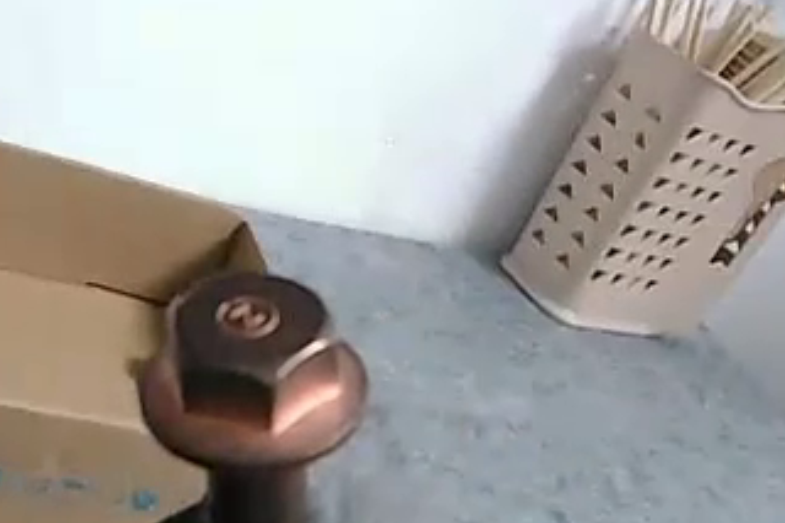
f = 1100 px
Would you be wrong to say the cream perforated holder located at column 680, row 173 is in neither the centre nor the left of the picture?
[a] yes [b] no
[b] no
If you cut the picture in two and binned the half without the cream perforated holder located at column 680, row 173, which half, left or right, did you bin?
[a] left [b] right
[a] left
